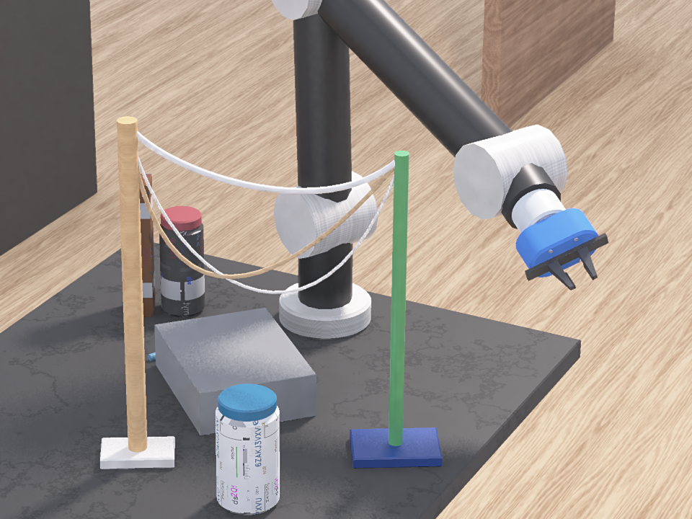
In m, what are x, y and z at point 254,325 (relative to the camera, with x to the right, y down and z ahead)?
(-0.122, 0.088, 3.058)

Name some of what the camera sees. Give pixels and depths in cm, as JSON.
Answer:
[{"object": "box", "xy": [231, 360], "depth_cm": 296.6}]

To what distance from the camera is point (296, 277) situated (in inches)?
131.23

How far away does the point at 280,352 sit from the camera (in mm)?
2987

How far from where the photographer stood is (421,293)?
17.384 ft

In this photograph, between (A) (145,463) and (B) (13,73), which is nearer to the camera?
(A) (145,463)

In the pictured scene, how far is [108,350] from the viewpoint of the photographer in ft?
10.24

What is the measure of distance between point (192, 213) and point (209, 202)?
2592 mm

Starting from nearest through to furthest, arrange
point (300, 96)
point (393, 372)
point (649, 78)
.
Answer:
1. point (393, 372)
2. point (300, 96)
3. point (649, 78)

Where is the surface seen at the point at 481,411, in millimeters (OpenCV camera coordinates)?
(175, 197, 2977)

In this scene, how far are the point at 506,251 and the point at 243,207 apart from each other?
687 millimetres

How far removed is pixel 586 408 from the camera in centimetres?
481.1

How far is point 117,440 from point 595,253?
279.4cm

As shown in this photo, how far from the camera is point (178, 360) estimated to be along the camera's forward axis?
2.97m

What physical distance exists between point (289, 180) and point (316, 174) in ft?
9.22

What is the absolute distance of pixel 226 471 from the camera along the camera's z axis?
8.916 ft

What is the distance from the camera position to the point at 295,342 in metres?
3.15
